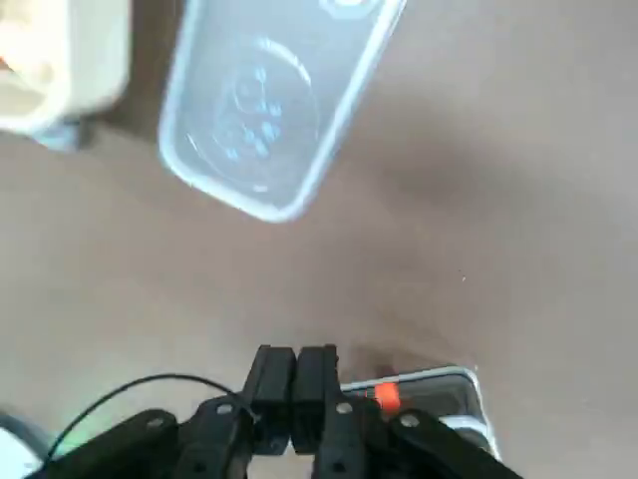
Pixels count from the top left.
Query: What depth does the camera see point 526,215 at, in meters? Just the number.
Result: 0.247
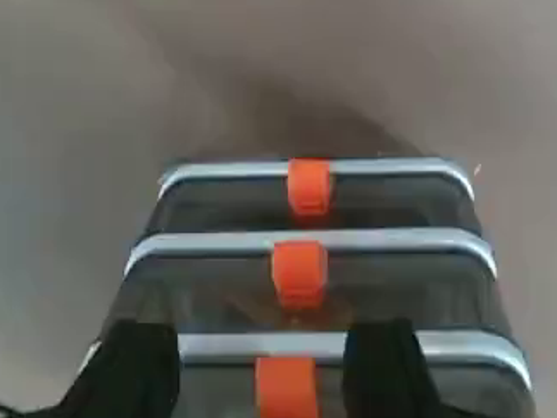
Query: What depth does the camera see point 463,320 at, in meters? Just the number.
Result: 0.202
